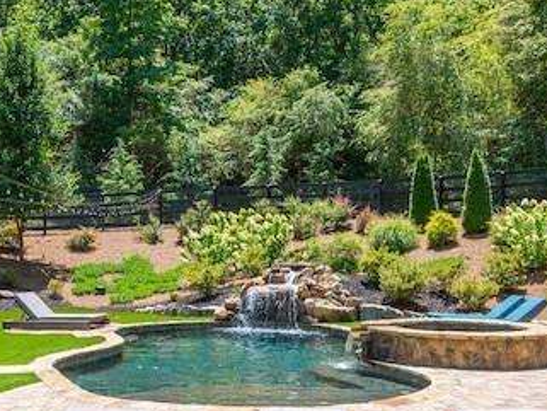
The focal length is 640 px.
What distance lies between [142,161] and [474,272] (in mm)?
21742

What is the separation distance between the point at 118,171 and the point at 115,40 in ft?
30.8

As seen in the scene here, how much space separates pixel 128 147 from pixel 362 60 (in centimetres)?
1382

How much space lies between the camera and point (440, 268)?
16192 millimetres

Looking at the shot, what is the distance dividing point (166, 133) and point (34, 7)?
39.2ft

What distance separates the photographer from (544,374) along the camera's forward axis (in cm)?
904

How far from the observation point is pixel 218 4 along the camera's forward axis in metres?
43.6

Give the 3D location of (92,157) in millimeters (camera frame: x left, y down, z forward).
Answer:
(10120, -2639, 35447)

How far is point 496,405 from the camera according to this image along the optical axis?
713 cm

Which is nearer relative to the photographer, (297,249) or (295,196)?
(297,249)

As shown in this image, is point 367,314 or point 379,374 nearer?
point 379,374

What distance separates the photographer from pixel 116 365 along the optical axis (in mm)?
10079

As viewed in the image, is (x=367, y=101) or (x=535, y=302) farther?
(x=367, y=101)

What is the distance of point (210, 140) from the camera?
112 ft

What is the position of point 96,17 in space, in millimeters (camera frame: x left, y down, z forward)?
(10074, -10566, 36522)

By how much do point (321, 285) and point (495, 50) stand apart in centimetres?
1772

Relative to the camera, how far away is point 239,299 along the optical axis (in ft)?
51.3

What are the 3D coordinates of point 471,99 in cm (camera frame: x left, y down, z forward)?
(-851, -451, 2833)

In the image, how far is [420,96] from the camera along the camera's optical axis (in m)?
27.9

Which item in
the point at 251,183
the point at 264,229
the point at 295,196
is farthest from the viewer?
the point at 251,183

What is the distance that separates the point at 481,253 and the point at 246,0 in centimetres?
3085

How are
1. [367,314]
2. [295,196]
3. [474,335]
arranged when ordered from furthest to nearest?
[295,196] > [367,314] > [474,335]

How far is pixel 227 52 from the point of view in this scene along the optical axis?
43.1 meters
